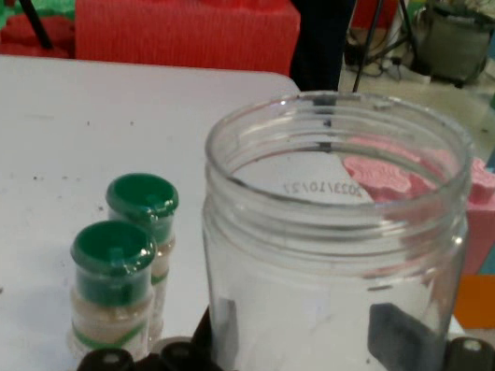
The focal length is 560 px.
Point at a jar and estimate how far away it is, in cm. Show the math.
Location: (112, 251)
Endpoints: (73, 287), (152, 291)
Size in pixels = √((152 - 73)² + (291 - 287)²) = 79 px
Physical size ≈ 3.5 cm
Depth = focal length · physical size / size in pixels = 560 · 3.5 / 79 = 24.8 cm
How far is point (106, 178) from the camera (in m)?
0.487
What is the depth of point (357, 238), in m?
0.114
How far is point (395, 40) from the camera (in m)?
2.501
